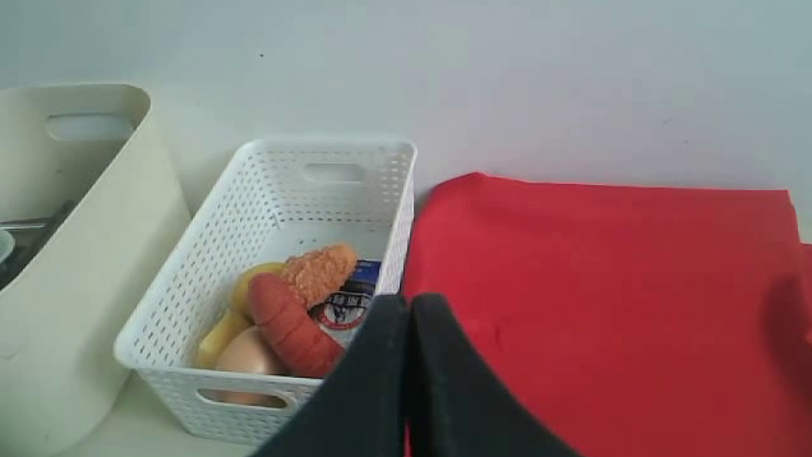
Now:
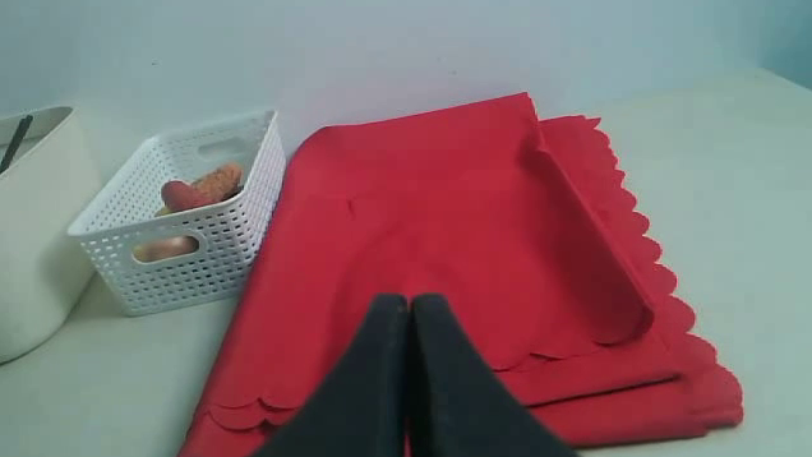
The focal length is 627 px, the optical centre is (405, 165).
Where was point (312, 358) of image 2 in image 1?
out of view
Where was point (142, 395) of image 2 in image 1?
out of view
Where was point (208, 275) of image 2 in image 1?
hidden
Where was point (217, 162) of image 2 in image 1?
[326, 186]
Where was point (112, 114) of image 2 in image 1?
[202, 104]
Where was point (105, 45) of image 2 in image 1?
[200, 20]
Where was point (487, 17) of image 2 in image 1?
[771, 80]
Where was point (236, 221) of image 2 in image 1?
hidden
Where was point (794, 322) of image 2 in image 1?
out of view
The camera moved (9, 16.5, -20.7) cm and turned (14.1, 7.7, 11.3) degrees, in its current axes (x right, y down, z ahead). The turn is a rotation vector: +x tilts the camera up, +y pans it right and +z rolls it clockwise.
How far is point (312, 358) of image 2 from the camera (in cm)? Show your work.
Same point in image 1: out of view, so can't triangulate
Depth by eye ≈ 41.6 cm
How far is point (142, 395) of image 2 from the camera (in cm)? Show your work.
Same point in image 1: out of view, so can't triangulate
Depth by eye ≈ 44.3 cm
